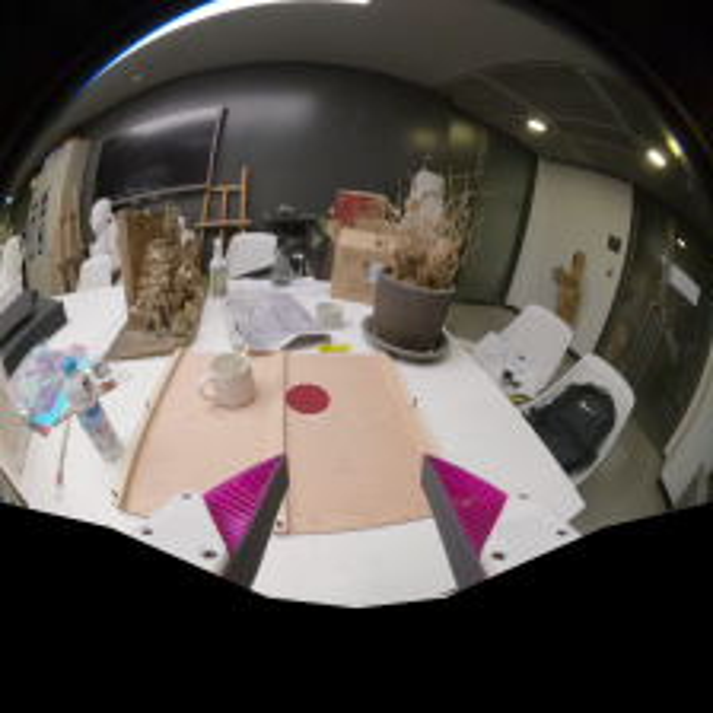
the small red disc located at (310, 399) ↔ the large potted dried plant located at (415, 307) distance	0.35 metres
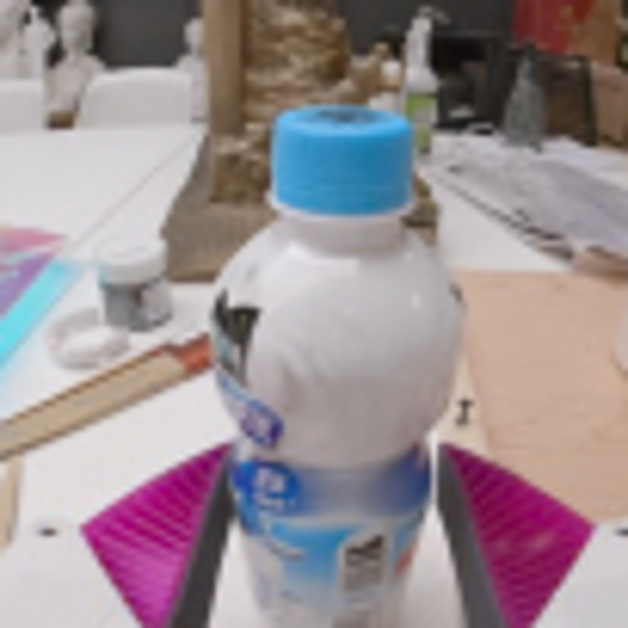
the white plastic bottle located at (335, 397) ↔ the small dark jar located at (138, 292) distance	0.32 metres
